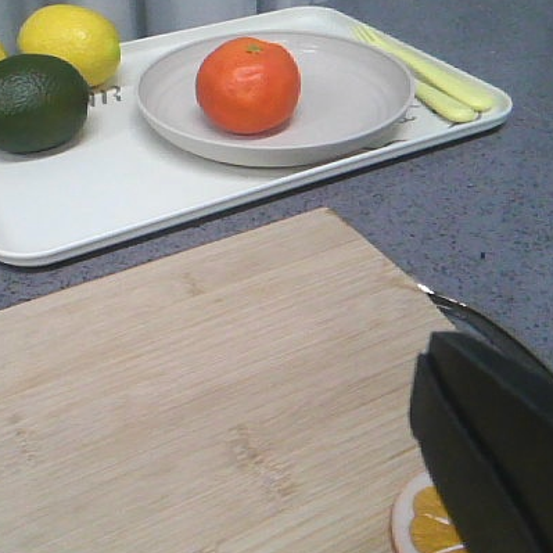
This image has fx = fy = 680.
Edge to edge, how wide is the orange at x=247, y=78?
About 7.0cm.
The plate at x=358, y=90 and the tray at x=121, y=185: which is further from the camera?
It would be the plate.
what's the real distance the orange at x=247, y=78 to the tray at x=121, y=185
The distance is about 10.8cm.
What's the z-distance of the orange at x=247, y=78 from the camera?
It's about 44.3cm away.
